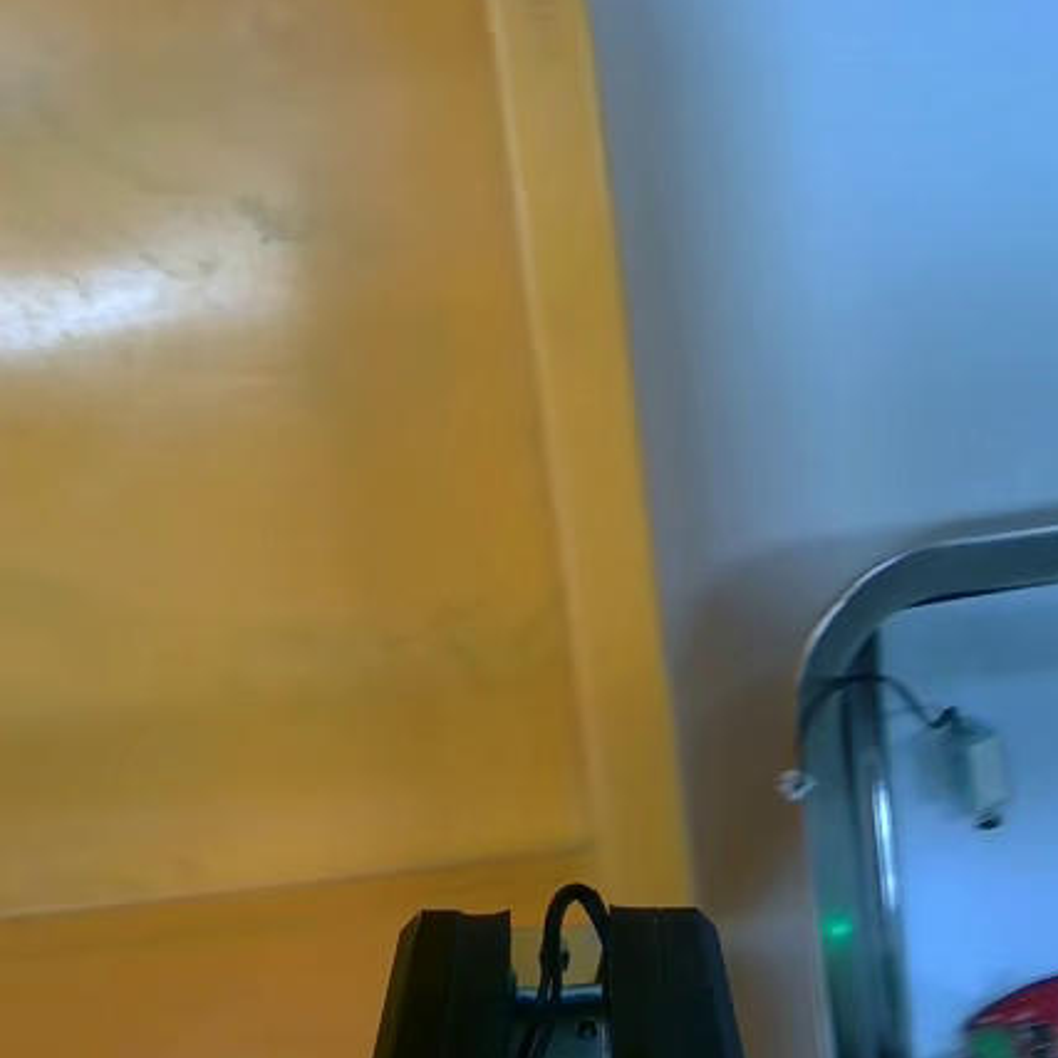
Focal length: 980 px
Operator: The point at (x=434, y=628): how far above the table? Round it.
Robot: Its height is 0in.
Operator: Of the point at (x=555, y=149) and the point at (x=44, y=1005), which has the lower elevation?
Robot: It's the point at (x=44, y=1005).
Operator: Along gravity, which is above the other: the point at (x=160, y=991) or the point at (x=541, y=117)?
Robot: The point at (x=541, y=117) is higher.
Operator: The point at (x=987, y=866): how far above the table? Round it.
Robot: It's 0in up.
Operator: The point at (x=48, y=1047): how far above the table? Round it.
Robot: It's 2in up.
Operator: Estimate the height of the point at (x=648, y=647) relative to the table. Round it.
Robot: It's 3in up.
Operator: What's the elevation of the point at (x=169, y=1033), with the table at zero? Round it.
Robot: Its height is 2in.
